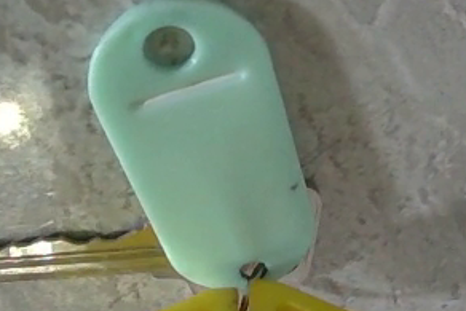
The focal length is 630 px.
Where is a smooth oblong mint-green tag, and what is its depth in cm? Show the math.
Position in the image: (182, 83)
Edge pixels: (121, 165), (286, 119)
Size in the image = √((286 - 121)² + (165 - 119)²) = 171 px
True size ≈ 2.2 cm
Distance from the camera = focal length × true size / size in the image = 630 × 2.2 / 171 = 8.1 cm
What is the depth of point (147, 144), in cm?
7.8
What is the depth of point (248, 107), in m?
0.078
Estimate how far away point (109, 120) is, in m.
0.076
